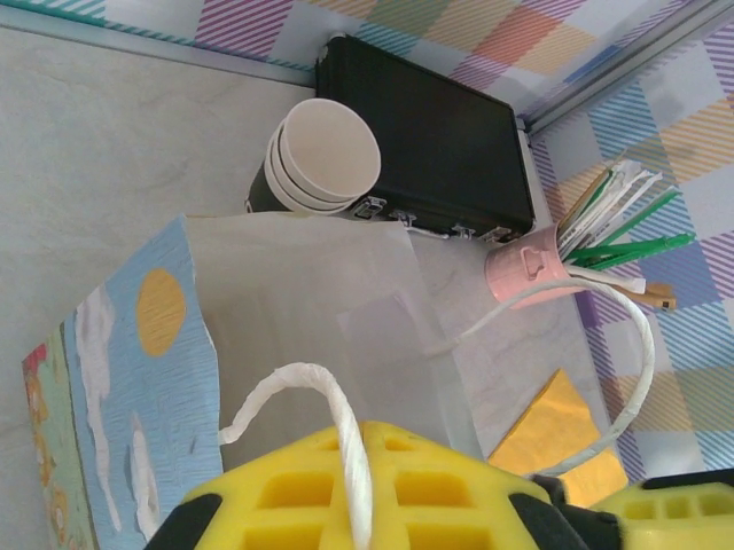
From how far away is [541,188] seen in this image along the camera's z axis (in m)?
0.815

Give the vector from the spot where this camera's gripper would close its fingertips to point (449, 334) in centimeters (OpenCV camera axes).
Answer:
(10.9, 3.6, 46.7)

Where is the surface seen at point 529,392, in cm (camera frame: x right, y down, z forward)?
(22.7, 15.6, 60.4)

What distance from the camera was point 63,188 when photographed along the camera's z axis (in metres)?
0.382

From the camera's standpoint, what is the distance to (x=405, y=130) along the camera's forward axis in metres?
0.526

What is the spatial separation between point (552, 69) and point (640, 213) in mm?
290

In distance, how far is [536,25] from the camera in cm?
59.3

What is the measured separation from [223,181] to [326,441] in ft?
1.387

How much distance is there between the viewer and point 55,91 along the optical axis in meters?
0.402

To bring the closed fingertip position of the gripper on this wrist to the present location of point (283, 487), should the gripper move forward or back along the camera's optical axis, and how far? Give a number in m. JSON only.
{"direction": "back", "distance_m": 0.022}

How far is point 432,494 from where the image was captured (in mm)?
72

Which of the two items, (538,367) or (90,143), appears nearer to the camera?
(90,143)

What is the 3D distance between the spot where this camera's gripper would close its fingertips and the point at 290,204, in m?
0.304

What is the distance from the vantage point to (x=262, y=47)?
20.92 inches

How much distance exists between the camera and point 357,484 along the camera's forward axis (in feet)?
0.209

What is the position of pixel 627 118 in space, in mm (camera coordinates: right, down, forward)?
(425, -251, 709)

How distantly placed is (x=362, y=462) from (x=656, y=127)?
79.7 centimetres

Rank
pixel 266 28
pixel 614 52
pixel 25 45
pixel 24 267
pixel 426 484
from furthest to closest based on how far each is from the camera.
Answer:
pixel 614 52
pixel 266 28
pixel 25 45
pixel 24 267
pixel 426 484

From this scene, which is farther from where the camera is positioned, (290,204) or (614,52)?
(614,52)

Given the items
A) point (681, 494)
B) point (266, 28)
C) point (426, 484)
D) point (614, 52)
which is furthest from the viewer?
point (614, 52)

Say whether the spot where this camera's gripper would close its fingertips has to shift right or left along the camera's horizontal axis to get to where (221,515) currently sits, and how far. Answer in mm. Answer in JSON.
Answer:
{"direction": "left", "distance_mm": 19}

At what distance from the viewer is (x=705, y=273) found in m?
0.631

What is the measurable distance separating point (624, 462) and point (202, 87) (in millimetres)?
831

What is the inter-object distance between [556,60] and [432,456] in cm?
75.7

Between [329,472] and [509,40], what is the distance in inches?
26.82

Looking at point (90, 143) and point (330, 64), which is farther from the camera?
point (330, 64)

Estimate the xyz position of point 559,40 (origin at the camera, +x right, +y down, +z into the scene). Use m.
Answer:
(0.283, -0.336, 0.635)
